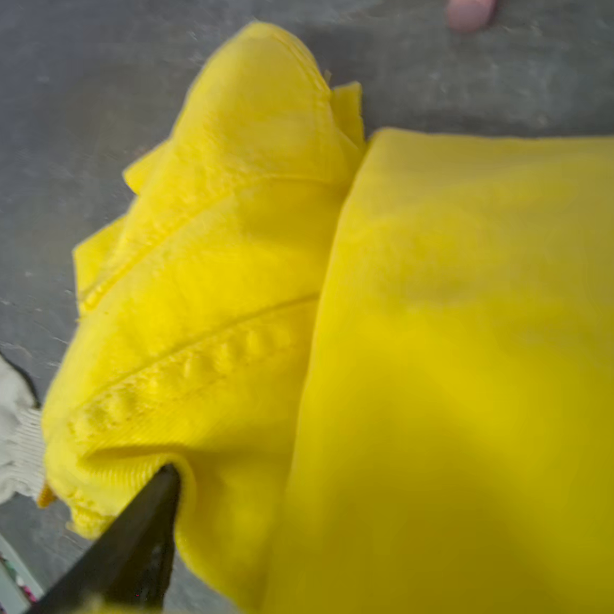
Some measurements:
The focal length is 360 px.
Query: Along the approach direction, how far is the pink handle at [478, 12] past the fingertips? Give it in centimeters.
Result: 20.3 cm.
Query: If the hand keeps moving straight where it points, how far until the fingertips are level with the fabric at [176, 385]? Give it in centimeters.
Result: 2.2 cm.
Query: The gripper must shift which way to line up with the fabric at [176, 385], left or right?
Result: Left.
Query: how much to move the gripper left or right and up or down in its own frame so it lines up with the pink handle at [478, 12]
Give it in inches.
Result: Right 4.5 in and up 5.1 in.
